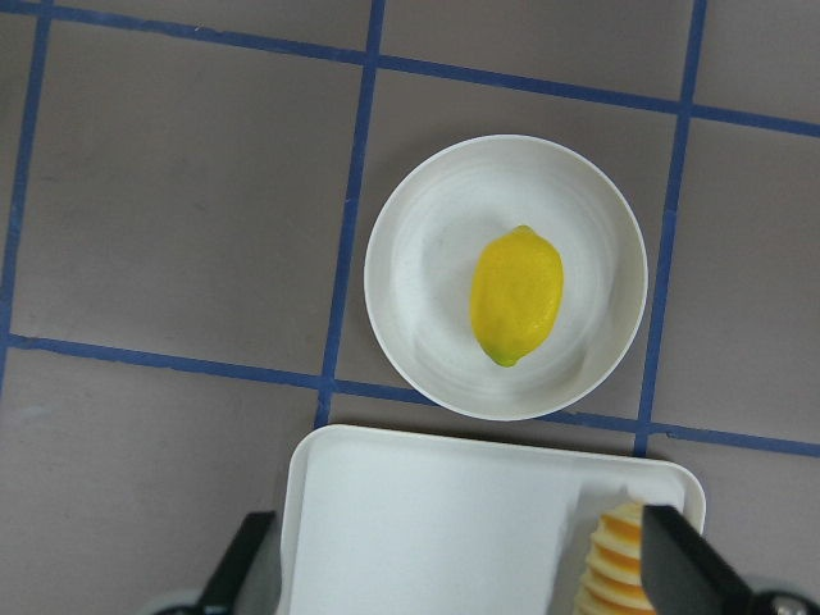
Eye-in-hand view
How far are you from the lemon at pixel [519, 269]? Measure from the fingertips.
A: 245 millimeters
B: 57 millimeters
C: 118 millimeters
A
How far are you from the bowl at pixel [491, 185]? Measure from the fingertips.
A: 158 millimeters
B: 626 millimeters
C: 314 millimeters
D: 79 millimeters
C
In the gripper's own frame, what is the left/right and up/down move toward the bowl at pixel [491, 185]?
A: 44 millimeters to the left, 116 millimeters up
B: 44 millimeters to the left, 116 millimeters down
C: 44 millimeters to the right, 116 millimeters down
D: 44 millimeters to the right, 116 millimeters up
D
